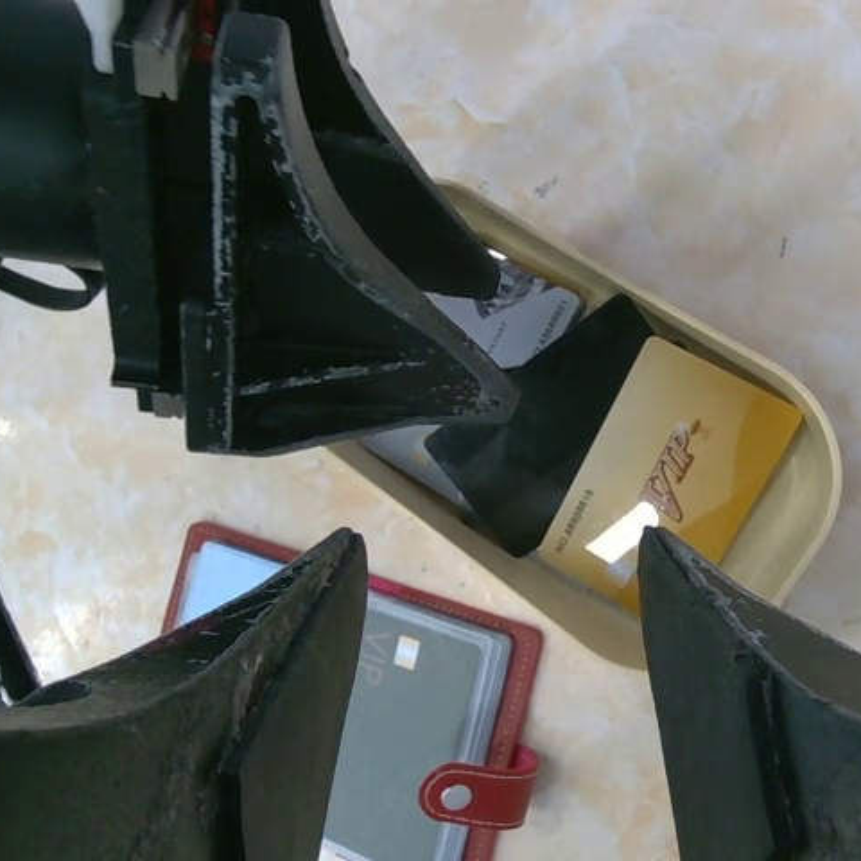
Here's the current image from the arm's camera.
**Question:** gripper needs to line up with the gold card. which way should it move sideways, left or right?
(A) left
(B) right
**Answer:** B

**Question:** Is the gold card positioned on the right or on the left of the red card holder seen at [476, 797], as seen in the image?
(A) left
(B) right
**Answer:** B

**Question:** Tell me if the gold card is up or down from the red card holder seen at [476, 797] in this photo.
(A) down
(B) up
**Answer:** B

